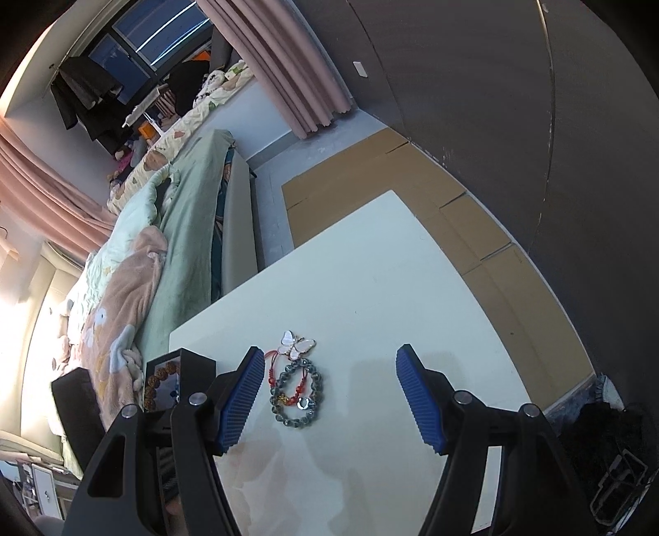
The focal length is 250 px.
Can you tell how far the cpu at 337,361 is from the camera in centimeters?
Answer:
not visible
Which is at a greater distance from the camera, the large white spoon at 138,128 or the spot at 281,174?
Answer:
not visible
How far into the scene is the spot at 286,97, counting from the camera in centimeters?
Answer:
118.1 cm
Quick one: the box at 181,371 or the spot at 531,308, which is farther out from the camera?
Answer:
the spot at 531,308
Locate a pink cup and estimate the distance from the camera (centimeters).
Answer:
not in the image
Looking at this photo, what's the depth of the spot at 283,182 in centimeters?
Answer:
135.2 cm
